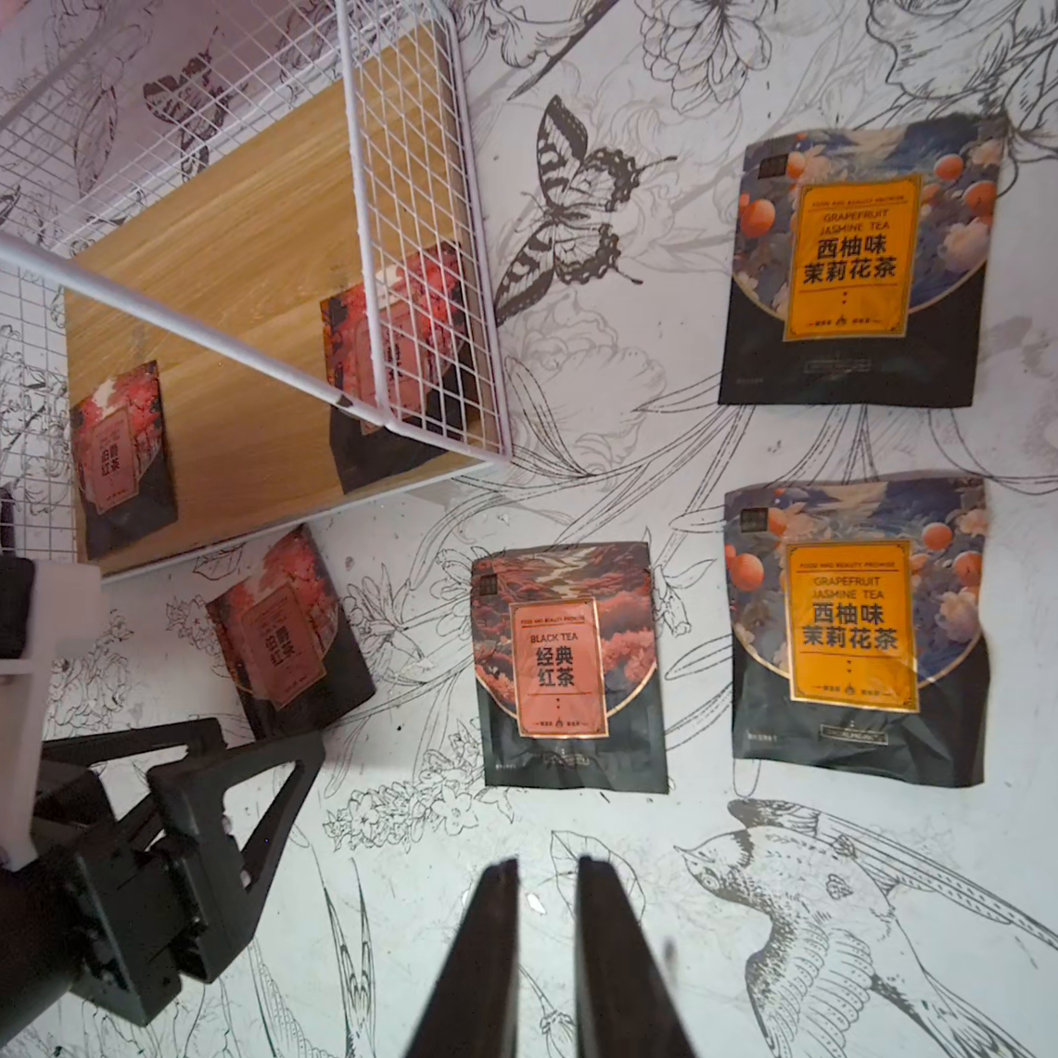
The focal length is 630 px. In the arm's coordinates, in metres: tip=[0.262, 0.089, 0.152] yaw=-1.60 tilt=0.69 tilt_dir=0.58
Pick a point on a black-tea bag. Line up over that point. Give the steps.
Black-tea bag: at (570, 665)
Where the gripper would land: (721, 731)
Offset right in the image: about -0.057 m
Offset up in the image: about 0.020 m
Image right, in the arm's axes = (cos(yaw), sin(yaw)) = (cos(-1.60), sin(-1.60)) = (-0.029, -1.000)
Image up, in the arm's axes = (-sin(yaw), cos(yaw)) = (1.000, -0.029)
Move = offset right * image right + offset up * image up = -0.057 * (-0.029, -1.000) + 0.020 * (1.000, -0.029) = (0.022, 0.056) m
Target = tip + move = (0.262, 0.089) + (0.022, 0.056) = (0.284, 0.145) m
Length of the move = sqrt(0.022^2 + 0.056^2) = 0.060 m
Already lined up (within 0.02 m)? 0.060 >= 0.02, so no
